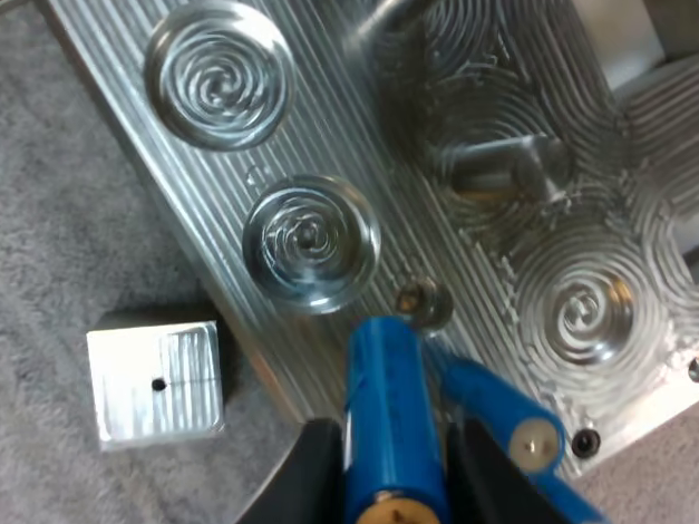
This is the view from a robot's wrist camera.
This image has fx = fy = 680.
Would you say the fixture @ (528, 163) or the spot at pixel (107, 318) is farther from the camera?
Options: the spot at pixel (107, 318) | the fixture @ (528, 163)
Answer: the spot at pixel (107, 318)
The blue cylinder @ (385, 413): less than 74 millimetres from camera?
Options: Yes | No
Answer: No
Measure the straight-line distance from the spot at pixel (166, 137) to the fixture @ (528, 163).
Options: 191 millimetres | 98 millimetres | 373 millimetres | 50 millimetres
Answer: 98 millimetres
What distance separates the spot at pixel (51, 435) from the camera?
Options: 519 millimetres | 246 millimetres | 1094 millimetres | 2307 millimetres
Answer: 246 millimetres
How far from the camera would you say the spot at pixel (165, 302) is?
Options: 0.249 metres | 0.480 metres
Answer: 0.249 metres
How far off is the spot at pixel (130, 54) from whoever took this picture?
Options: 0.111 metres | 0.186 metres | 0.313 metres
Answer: 0.186 metres
